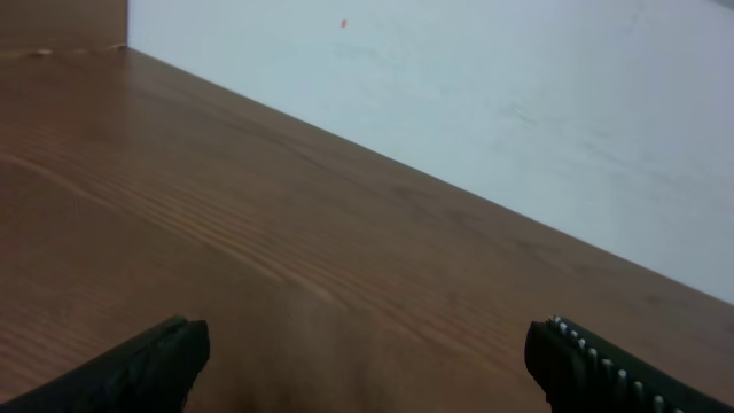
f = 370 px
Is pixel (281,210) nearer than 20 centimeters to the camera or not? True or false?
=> False
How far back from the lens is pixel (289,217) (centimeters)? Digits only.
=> 40
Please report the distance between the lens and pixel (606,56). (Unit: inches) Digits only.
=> 20
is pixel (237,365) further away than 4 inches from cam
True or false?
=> True
